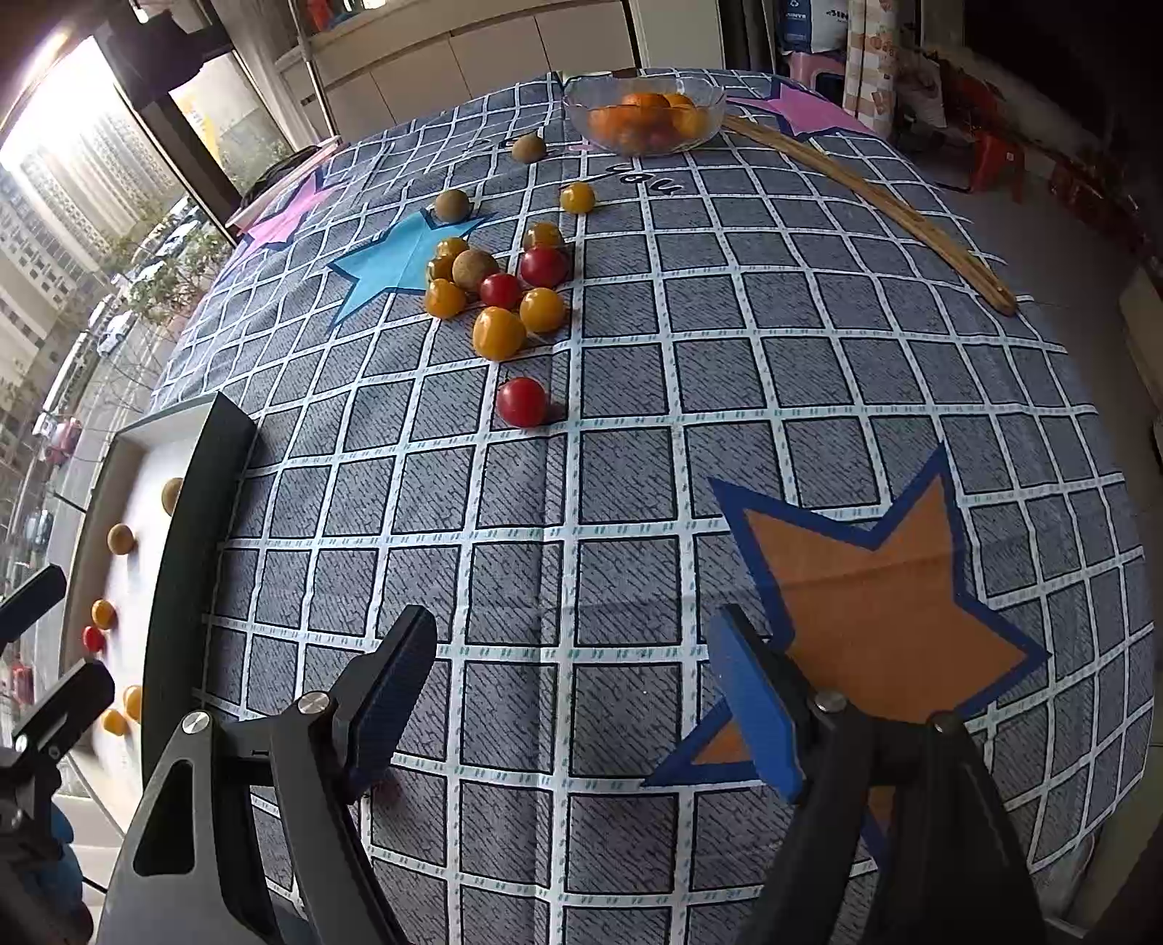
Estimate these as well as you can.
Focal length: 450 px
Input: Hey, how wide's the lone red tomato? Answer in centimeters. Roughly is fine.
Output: The lone red tomato: about 2 centimetres.
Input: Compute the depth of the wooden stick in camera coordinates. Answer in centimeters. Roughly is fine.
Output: Around 19 centimetres.
